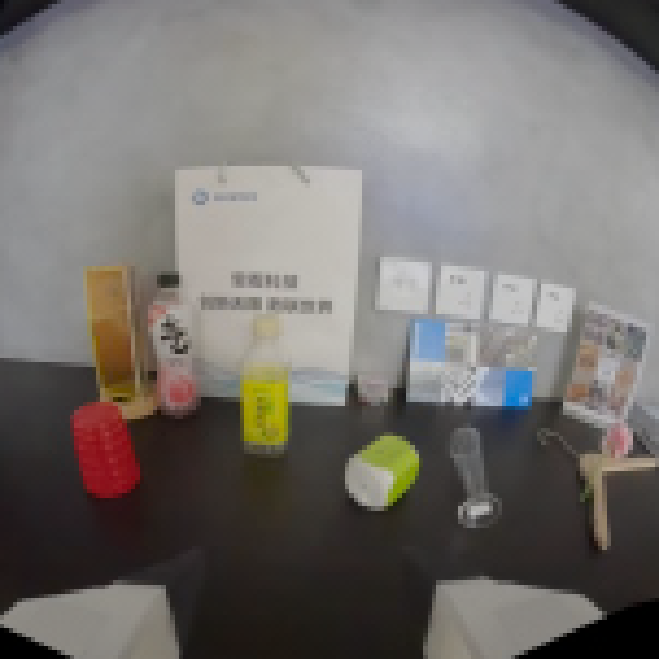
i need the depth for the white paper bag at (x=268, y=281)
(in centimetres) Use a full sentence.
The white paper bag at (x=268, y=281) is at a depth of 52.3 centimetres.
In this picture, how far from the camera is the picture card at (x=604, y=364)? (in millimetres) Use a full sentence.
In this image, the depth of the picture card at (x=604, y=364) is roughly 564 millimetres.
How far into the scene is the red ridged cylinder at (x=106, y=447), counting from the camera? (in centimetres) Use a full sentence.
The red ridged cylinder at (x=106, y=447) lies at roughly 32.5 centimetres from the camera.
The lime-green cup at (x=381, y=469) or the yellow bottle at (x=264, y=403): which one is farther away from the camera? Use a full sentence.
Of the two, the lime-green cup at (x=381, y=469) and the yellow bottle at (x=264, y=403), the farther is the yellow bottle.
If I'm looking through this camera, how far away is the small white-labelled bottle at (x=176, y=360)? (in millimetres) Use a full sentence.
The range from the camera to the small white-labelled bottle at (x=176, y=360) is 489 millimetres.
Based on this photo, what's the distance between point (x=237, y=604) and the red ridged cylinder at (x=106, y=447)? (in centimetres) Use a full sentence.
Point (x=237, y=604) and the red ridged cylinder at (x=106, y=447) sit about 20.5 centimetres from each other.
